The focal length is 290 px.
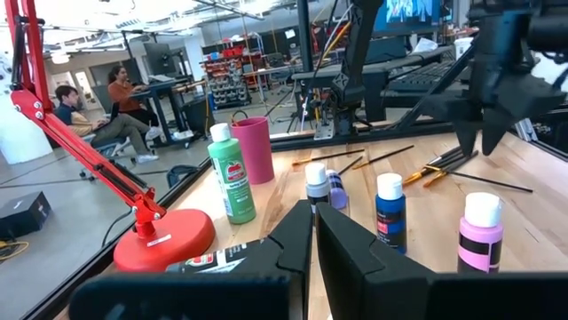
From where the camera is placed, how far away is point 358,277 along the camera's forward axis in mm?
61

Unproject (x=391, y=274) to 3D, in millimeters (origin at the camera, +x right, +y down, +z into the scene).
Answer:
(21, 22, 56)

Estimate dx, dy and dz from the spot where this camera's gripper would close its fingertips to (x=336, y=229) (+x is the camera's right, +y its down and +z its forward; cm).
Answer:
(0.4, 0.0, -2.8)

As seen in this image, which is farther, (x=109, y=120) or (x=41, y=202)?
(x=109, y=120)

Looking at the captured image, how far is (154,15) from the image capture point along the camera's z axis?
13.428 feet

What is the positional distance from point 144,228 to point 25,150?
5.19 meters

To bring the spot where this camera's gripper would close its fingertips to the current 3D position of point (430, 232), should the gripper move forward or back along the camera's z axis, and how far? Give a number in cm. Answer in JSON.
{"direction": "forward", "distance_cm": 28.5}

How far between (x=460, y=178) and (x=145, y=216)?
1.686ft

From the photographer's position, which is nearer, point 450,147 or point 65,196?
point 450,147

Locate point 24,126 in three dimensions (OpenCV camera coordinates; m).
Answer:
(-3.796, -0.522, 4.120)

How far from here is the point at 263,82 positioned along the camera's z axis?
436.1cm

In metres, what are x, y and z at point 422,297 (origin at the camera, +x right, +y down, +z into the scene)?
(0.018, 0.018, 0.038)

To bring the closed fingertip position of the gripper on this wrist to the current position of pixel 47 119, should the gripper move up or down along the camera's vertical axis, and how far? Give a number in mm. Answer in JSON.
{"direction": "up", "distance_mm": 75}

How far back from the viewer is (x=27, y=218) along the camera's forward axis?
2.40m

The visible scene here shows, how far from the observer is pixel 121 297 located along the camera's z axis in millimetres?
35

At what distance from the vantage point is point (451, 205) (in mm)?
437

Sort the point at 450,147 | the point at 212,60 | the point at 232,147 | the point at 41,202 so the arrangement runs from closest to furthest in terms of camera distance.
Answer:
the point at 232,147 < the point at 450,147 < the point at 41,202 < the point at 212,60

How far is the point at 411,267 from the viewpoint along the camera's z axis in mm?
60

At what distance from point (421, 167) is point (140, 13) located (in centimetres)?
471.7

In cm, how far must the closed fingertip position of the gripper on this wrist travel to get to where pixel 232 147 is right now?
34.0

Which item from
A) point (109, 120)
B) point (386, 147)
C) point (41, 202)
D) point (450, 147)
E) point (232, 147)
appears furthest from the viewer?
point (109, 120)

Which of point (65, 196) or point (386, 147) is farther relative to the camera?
point (65, 196)

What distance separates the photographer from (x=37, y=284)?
5.649 feet

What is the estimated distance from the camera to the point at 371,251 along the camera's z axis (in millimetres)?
67

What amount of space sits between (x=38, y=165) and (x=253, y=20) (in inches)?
144.85

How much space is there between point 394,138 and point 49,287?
2.07m

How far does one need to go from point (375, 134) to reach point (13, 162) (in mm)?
5526
